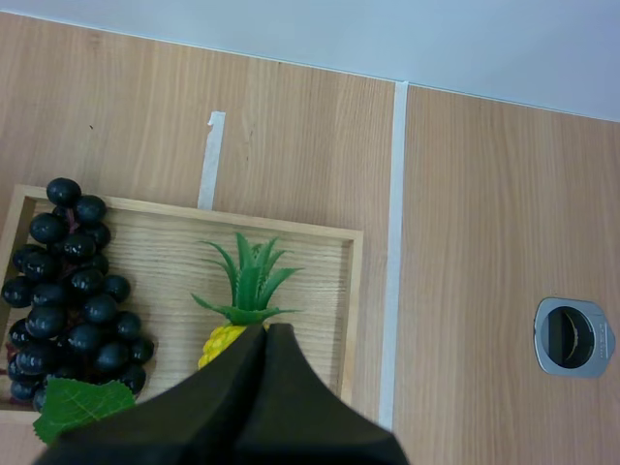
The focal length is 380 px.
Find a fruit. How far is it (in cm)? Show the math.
Location: (17, 288)
Edge pixels: (13, 306), (19, 276)
Apparent size = sqrt((19 - 13)^2 + (306 - 276)^2) = 31 px
True size ≈ 2.0 cm
Depth = focal length * true size / apparent size = 380 * 2.0 / 31 = 24.5 cm
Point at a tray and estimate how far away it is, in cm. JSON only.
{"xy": [156, 251], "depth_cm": 29.4}
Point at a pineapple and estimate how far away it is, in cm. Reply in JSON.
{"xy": [255, 280], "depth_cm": 23.8}
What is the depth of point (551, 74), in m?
0.329
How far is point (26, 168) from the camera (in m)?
0.298
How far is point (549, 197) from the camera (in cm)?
36.4
